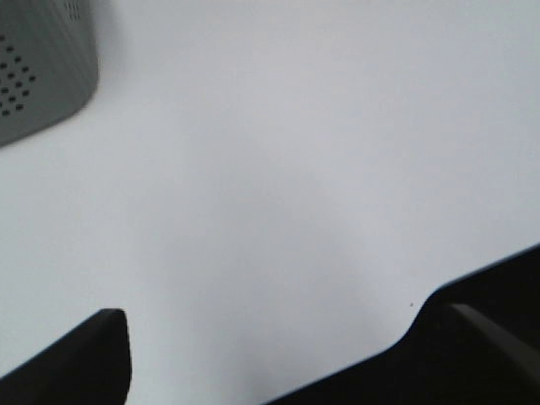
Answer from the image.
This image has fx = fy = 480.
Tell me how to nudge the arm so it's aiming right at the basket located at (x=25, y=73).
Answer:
176 mm to the left / 43 mm up
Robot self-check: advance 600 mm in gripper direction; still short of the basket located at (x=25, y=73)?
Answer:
no
